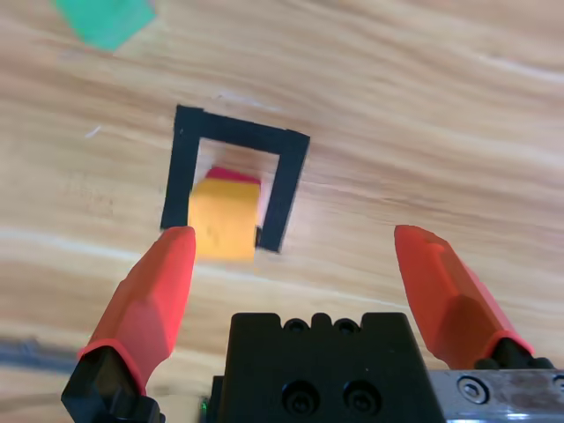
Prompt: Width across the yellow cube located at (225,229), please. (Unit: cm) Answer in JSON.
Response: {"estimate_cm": 4.0}

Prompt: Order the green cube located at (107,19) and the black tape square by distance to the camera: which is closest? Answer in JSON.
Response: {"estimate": "green cube"}

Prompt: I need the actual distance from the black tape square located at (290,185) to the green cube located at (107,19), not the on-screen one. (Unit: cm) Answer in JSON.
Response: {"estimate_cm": 16.2}

